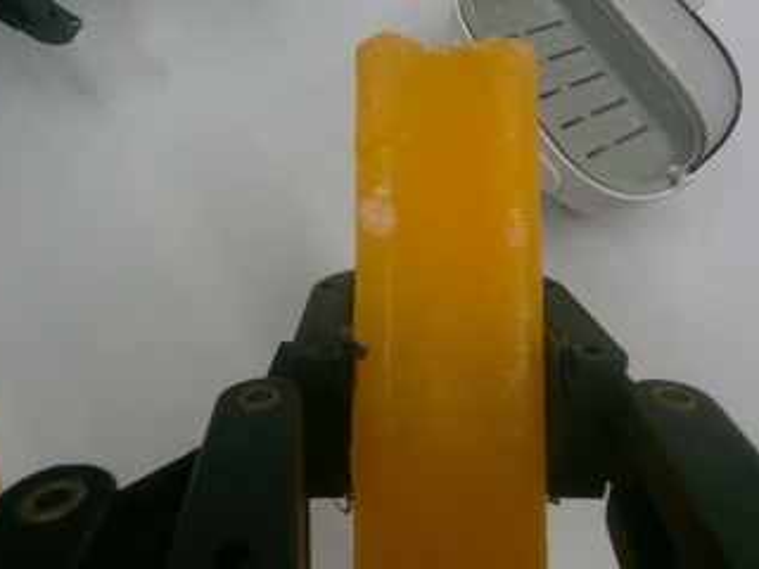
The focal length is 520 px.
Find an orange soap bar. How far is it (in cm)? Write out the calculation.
Pixel: (449, 401)
Edge pixels: (354, 301), (539, 301)
Size in the image = 539 - 354 = 185 px
Actual size ≈ 2.9 cm
Distance from the camera = focal length · actual size / size in the image = 520 · 2.9 / 185 = 8.2 cm
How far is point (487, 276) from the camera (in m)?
0.080
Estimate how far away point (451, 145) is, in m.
0.082
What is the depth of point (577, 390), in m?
0.074
